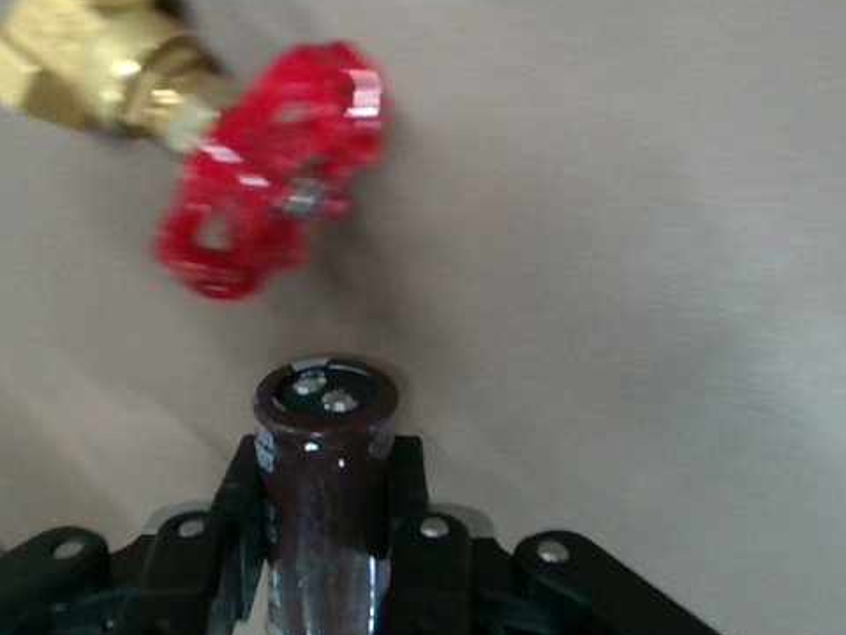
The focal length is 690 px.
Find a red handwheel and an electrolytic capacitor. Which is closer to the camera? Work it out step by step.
Red handwheel: at (272, 163), depth: about 10.5 cm
Electrolytic capacitor: at (319, 418), depth: about 13.4 cm
Depths: 10.5 < 13.4
Closer: red handwheel
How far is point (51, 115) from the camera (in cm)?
12.9
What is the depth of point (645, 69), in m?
0.138
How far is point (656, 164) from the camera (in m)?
0.144
